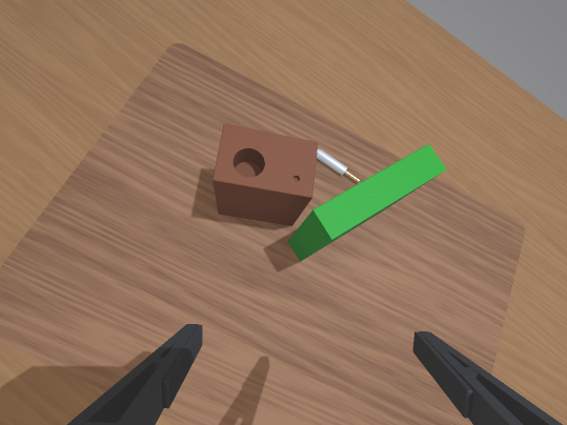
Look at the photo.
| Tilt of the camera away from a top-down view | 20° |
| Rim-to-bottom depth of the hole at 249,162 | 2 cm |
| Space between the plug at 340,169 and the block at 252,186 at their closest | 3 cm |
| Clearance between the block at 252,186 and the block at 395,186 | 1 cm |
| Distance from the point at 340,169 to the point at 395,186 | 10 cm |
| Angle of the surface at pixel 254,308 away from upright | 90° |
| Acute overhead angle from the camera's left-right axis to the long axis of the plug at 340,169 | 33° |
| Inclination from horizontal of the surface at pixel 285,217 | 90° |
